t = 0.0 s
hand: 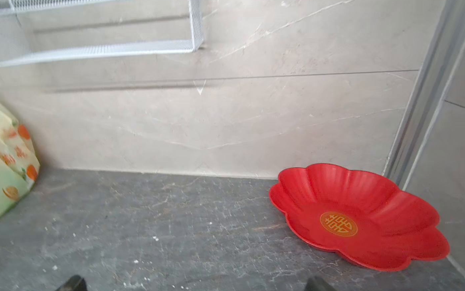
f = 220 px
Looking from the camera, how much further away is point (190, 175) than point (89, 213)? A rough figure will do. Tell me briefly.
Approximately 14 cm.
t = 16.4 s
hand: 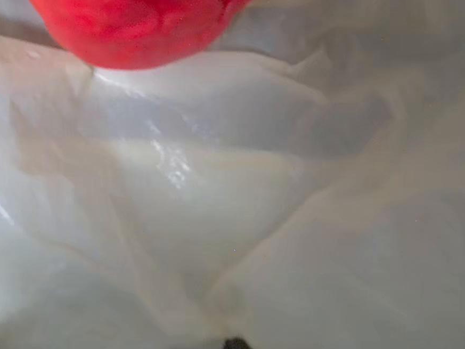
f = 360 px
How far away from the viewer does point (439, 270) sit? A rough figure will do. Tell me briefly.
It's roughly 14 cm from the lens.
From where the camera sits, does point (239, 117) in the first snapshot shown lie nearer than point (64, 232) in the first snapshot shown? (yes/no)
no
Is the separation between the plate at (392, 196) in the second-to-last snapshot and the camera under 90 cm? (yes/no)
yes
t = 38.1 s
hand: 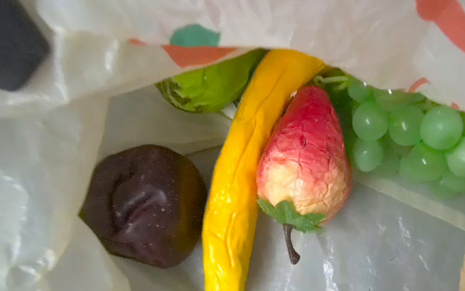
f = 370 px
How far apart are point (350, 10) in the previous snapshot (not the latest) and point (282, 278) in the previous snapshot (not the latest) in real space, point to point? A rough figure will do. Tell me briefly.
About 8 cm.
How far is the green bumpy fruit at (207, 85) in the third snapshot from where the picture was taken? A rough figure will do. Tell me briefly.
Roughly 20 cm from the viewpoint.
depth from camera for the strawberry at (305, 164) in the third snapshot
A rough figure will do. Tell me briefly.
17 cm, roughly.
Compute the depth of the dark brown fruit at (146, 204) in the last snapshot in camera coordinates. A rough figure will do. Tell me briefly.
Looks like 18 cm.
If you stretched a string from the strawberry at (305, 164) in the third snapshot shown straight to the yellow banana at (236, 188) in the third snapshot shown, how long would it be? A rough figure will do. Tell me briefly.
The distance is about 4 cm.
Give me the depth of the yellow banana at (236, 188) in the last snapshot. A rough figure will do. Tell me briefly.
19 cm from the camera.
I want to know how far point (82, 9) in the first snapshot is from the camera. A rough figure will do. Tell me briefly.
It's roughly 47 cm from the lens.
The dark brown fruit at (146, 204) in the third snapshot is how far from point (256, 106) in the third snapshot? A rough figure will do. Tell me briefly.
It comes to 7 cm.
